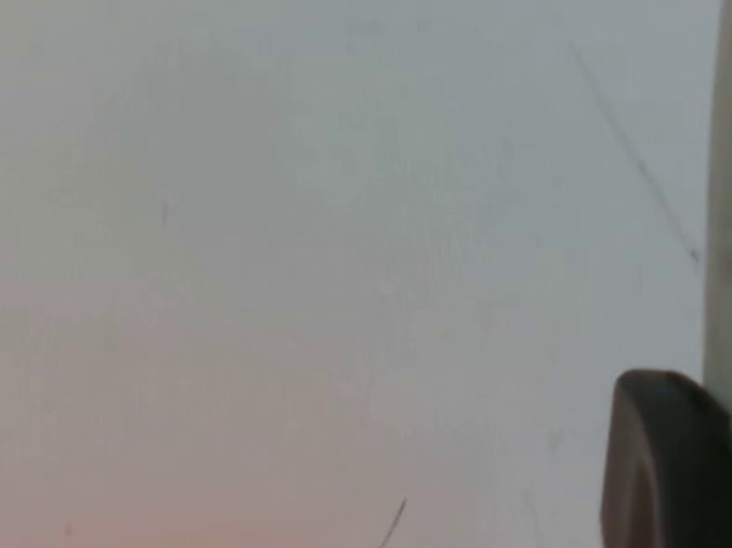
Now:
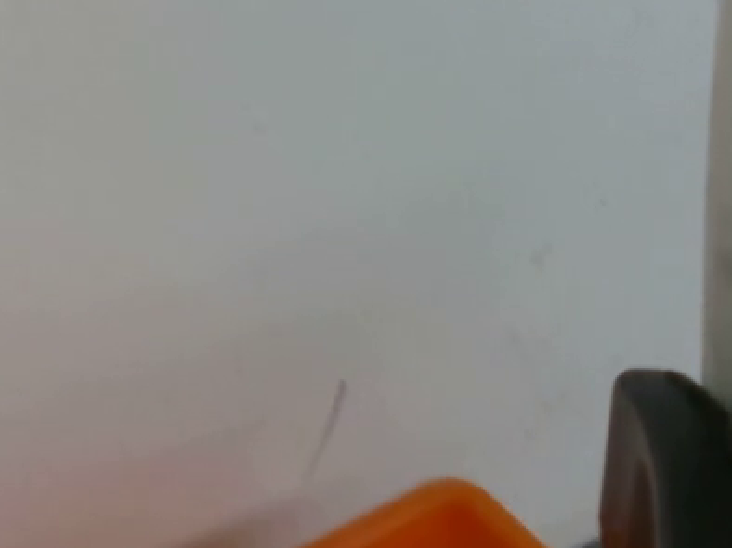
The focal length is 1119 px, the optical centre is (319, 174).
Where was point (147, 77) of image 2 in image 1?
[307, 250]
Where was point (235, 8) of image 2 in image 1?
[366, 218]
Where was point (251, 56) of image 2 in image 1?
[370, 250]
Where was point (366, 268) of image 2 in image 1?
[417, 414]
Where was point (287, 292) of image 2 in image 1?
[361, 417]
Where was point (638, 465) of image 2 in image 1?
on the gripper
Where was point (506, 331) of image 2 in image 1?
[507, 493]
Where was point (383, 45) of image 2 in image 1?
[451, 260]
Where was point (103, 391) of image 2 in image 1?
[233, 457]
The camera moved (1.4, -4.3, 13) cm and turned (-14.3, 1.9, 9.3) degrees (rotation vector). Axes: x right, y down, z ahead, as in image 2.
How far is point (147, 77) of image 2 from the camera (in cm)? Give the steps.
In image 1: (307, 250)
Lens distortion: small
Corrected for the turn = (307, 250) rotated by (14.3, -1.9, -9.3) degrees = (259, -26)
Disparity in x = 259 − 147 = 112 px
Pixels from centre = 259 − 319 = -60 px
Depth = (focal length × move right − pixels from centre × move ahead) ÷ disparity = (1119 × 1.4 − (-60) × 13) ÷ 112 = (1566.6 − (-780)) ÷ 112 = 2346.6 ÷ 112 = 21.0 cm
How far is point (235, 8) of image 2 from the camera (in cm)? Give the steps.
In image 1: (366, 218)
Lens distortion: small
Corrected for the turn = (366, 218) rotated by (14.3, -1.9, -9.3) degrees = (313, -69)
Disparity in x = 313 − 235 = 78 px
Pixels from centre = 313 − 319 = -6 px
Depth = (focal length × move right − pixels from centre × move ahead) ÷ disparity = (1119 × 1.4 − (-6) × 13) ÷ 78 = (1566.6 − (-78)) ÷ 78 = 1644.6 ÷ 78 = 21.1 cm
